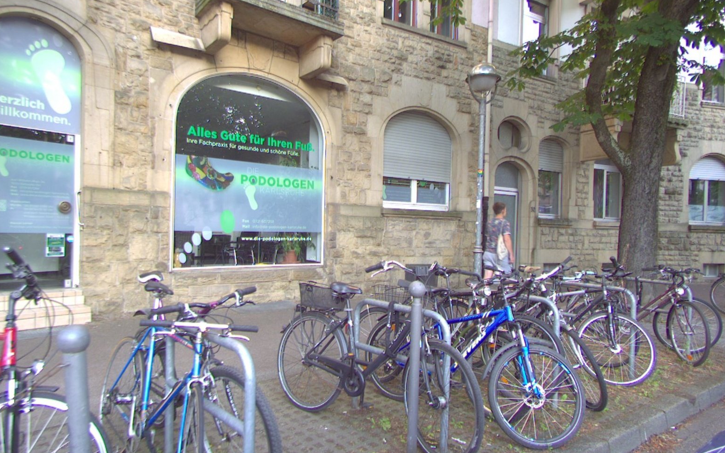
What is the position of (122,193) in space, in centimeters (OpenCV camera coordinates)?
(-332, -43, 618)

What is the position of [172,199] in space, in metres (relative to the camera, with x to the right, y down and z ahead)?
(-2.83, -0.38, 6.71)

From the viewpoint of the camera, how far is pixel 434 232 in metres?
9.96

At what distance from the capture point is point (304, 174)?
8244mm

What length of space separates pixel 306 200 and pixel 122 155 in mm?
3164

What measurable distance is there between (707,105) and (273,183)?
43.5ft

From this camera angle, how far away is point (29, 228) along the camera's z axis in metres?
5.58

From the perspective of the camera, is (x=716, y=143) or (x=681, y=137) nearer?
(x=681, y=137)

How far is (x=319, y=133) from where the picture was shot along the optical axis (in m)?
8.62

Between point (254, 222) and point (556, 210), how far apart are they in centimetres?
888

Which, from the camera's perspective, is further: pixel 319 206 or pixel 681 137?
pixel 681 137

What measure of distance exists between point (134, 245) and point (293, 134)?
4.86 m

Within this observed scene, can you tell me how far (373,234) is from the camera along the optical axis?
30.0 ft

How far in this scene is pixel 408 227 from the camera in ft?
31.4

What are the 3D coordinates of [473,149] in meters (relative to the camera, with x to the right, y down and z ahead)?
(2.45, -1.65, 10.62)

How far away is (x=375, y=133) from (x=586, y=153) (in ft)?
21.5

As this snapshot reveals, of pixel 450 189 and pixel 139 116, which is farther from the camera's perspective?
pixel 450 189

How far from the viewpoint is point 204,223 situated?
7.04 meters

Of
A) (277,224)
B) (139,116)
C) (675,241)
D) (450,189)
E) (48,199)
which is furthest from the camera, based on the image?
(675,241)

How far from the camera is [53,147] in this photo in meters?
5.78

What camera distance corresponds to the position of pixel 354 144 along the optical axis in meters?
8.90

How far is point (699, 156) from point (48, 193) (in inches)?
636

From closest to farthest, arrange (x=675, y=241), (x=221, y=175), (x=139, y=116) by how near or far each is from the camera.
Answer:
(x=139, y=116)
(x=221, y=175)
(x=675, y=241)
